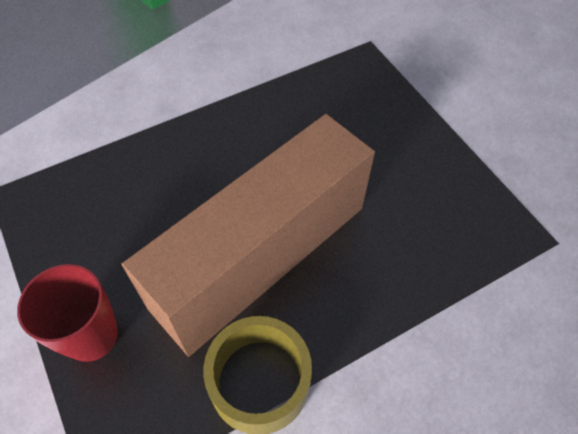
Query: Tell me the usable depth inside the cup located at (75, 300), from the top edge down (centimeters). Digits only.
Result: 8.4
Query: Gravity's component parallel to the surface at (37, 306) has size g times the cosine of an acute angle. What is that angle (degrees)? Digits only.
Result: 5
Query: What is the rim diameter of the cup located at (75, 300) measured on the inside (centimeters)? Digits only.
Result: 6.5
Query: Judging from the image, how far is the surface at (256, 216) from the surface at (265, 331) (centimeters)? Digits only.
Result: 10.7
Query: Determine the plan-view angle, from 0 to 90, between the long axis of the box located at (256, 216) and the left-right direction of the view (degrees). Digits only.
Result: 43
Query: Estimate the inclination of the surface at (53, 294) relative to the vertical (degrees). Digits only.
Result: 6
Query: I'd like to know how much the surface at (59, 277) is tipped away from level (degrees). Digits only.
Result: 87
